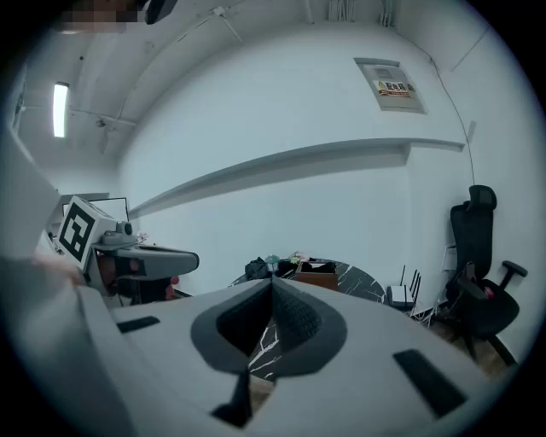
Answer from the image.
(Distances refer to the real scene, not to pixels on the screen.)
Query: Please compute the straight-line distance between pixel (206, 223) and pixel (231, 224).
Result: 30.2 cm
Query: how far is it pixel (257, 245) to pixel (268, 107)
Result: 105.1 cm
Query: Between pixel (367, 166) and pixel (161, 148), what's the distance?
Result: 208.4 cm
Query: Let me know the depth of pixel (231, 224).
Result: 109.7 cm
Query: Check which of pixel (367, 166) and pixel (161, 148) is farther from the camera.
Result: Pixel (161, 148)
